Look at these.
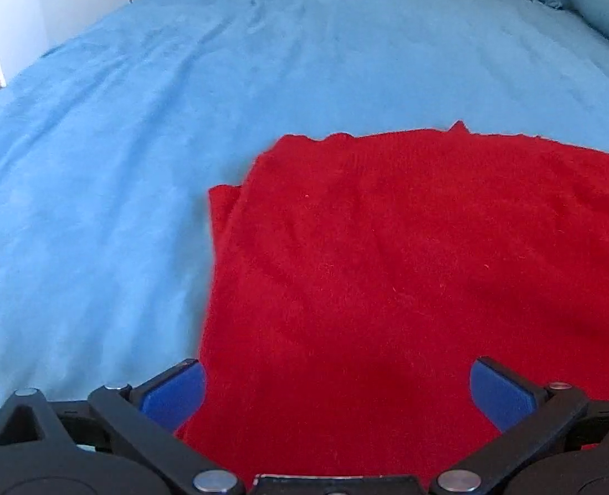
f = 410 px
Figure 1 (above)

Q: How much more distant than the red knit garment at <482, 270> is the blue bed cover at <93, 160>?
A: The camera's distance to the blue bed cover at <93, 160> is greater than its distance to the red knit garment at <482, 270> by 9.6 cm.
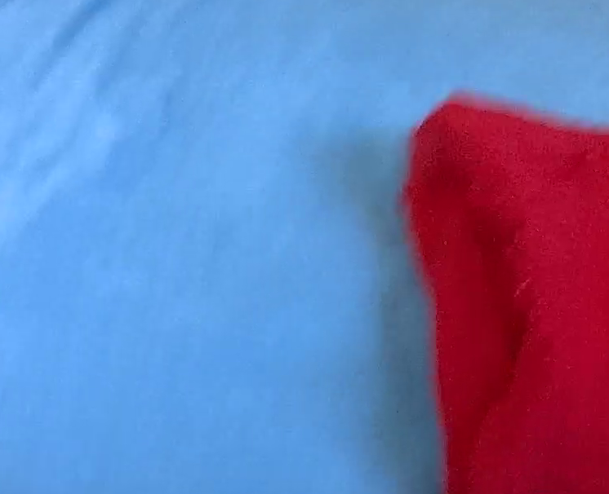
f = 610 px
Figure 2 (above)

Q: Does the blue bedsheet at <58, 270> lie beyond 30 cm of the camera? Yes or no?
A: no
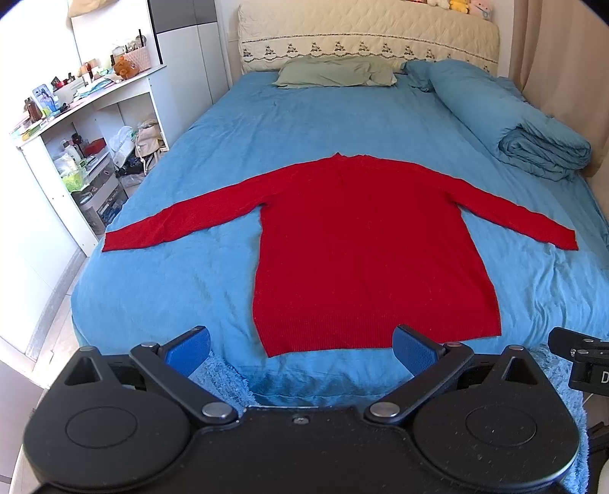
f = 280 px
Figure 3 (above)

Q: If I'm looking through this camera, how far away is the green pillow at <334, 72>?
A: The camera depth at the green pillow at <334, 72> is 127.0 cm.
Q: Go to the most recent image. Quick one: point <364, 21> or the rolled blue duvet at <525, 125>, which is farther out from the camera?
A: Of the pair the rolled blue duvet at <525, 125> and point <364, 21>, the one farther out is point <364, 21>.
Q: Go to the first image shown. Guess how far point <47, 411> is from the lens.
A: The estimated depth of point <47, 411> from the camera is 7.5 cm.
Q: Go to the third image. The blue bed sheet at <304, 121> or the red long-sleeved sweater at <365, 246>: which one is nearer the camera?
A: Out of the blue bed sheet at <304, 121> and the red long-sleeved sweater at <365, 246>, closest to the camera is the red long-sleeved sweater.
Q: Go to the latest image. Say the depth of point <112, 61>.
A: The distance from the camera to point <112, 61> is 77.3 cm.
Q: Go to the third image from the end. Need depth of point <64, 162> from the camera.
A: The range from the camera to point <64, 162> is 30.8 cm.
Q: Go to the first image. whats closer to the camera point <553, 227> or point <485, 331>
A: In the depth comparison of point <553, 227> and point <485, 331>, the closer one is point <485, 331>.
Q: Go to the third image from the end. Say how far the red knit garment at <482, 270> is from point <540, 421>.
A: The Euclidean distance from the red knit garment at <482, 270> to point <540, 421> measures 15.1 cm.
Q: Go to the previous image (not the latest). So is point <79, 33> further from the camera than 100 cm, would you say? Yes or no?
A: no
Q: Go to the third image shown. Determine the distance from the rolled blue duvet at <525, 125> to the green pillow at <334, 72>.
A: The rolled blue duvet at <525, 125> and the green pillow at <334, 72> sit about 101.8 cm from each other.
